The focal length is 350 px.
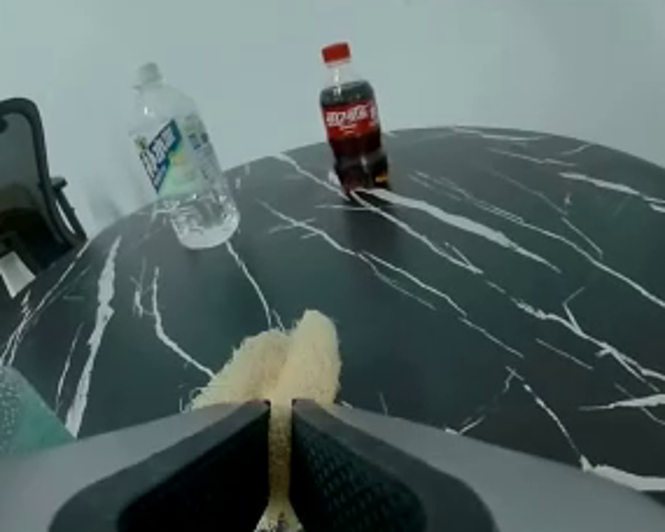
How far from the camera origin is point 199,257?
1.142 feet

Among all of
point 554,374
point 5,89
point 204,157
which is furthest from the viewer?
point 5,89

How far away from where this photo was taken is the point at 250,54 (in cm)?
70.4

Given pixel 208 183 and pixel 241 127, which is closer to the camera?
pixel 208 183

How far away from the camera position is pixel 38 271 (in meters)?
0.79

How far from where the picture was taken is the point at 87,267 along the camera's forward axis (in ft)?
1.29

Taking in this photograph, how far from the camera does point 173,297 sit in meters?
0.30

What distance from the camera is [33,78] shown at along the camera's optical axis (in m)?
0.94

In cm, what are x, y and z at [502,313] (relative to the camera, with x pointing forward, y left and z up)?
(20.9, -10.4, -3.0)

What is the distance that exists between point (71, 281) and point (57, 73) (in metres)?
1.08

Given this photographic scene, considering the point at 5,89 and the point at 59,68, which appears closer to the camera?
the point at 59,68

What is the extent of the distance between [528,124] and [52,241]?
1.26 m

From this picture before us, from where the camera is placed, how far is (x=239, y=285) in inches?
11.49

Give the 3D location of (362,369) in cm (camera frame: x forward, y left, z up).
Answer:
(20.0, -1.8, -5.9)

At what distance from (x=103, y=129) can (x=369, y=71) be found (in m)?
0.95

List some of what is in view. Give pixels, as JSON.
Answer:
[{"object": "sponge", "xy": [285, 362]}]

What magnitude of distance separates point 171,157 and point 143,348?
178 mm

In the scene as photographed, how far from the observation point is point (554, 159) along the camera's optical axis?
1.166 ft
